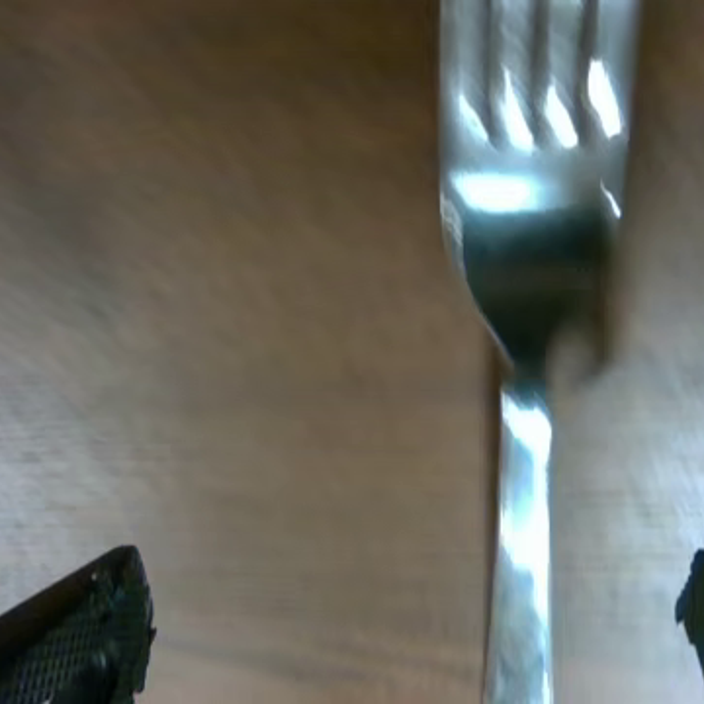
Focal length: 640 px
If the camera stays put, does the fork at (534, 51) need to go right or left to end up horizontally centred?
Left.
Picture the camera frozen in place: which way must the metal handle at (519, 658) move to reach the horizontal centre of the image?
Left.
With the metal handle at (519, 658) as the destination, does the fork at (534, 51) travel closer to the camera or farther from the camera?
Farther.
